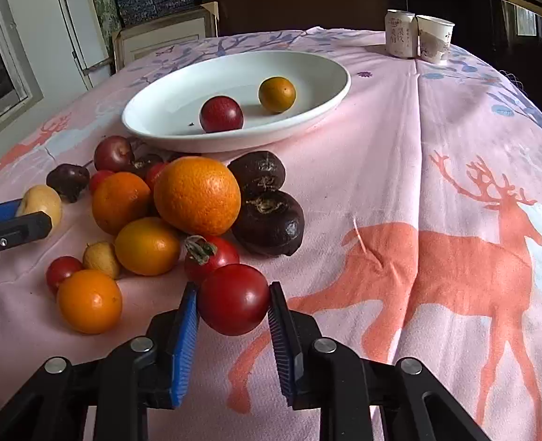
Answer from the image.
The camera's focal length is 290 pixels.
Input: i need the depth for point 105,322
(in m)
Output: 0.125 meters.
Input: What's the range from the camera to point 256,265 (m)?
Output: 0.162 meters.
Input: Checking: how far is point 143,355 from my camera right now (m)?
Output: 0.067 meters.
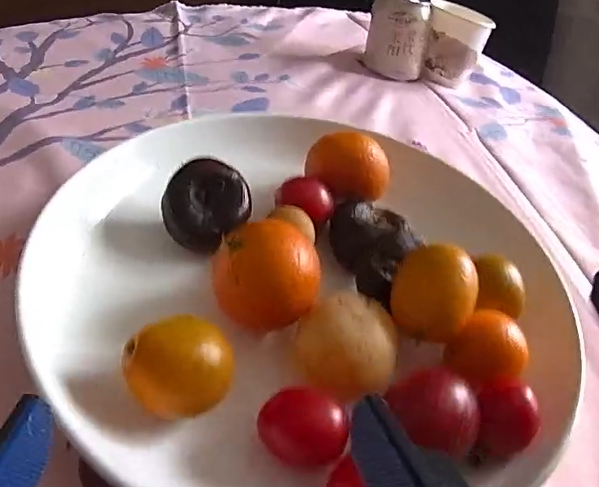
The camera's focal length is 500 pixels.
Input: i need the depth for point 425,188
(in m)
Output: 0.299 meters.
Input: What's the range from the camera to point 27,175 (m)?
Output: 0.276 meters.
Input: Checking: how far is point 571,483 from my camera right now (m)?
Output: 0.186 meters.
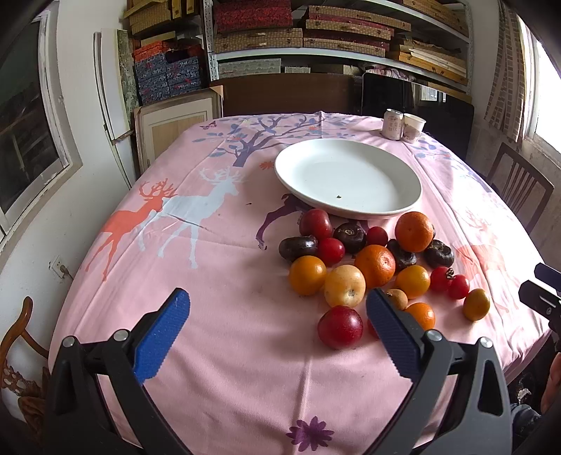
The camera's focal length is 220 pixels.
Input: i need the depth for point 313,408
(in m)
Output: 0.122 meters.
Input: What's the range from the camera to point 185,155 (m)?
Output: 0.478 meters.
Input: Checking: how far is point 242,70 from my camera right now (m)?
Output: 1.073 meters.
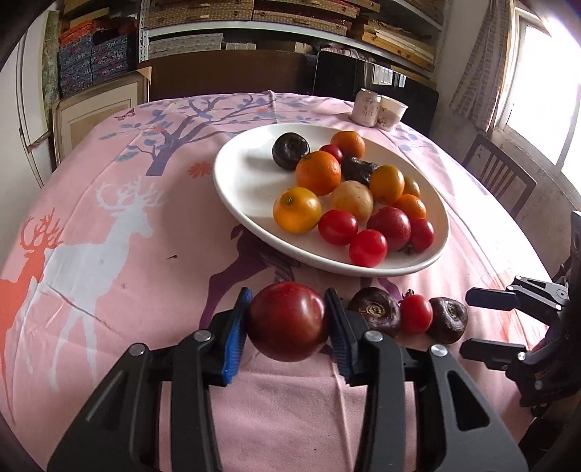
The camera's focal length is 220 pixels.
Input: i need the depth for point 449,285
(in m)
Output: 0.180 meters.
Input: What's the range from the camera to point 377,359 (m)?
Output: 0.065 meters.
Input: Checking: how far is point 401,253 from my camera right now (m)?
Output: 0.184 meters.
